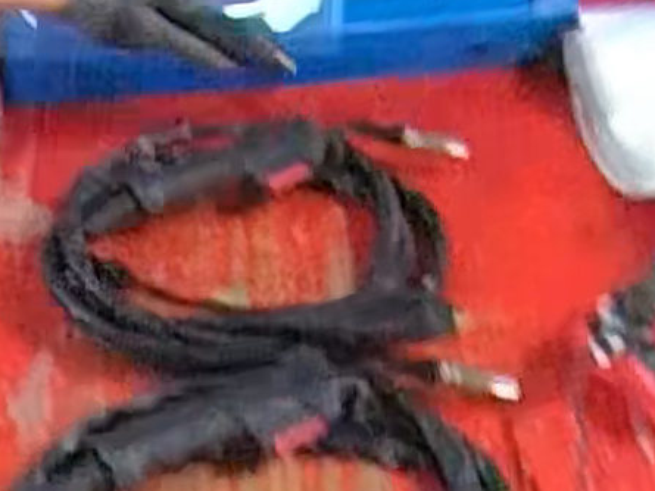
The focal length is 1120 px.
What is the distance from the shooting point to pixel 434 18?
0.98m

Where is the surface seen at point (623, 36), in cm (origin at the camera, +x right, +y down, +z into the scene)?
(27.2, -19.2, 101.0)

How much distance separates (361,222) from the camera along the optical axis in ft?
2.86

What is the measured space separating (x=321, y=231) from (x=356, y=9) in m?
0.21

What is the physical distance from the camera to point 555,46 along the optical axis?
3.323 feet

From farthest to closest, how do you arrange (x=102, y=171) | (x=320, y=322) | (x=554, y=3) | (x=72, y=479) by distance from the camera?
(x=554, y=3) → (x=102, y=171) → (x=320, y=322) → (x=72, y=479)

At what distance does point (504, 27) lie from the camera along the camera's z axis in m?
1.00

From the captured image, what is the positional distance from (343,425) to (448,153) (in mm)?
290

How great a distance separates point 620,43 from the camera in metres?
1.00

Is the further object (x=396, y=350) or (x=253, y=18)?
(x=253, y=18)

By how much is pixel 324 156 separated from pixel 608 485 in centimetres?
35.8

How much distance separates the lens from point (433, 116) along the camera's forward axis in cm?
96.7

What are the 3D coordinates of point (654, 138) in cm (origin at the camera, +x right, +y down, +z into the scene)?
(27.5, -9.0, 93.1)

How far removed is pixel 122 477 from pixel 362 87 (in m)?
0.45

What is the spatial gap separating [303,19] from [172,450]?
1.316ft

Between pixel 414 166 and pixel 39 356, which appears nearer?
pixel 39 356

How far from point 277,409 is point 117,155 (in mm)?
268

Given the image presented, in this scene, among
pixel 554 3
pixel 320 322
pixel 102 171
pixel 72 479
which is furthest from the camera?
pixel 554 3

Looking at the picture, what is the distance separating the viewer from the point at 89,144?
1.01 metres

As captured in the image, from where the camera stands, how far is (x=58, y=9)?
2.872 ft

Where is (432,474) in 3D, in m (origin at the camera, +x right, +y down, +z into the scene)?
(0.065, 0.142, 0.701)

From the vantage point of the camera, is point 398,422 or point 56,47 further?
point 56,47

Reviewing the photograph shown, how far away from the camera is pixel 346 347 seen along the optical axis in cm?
75.1
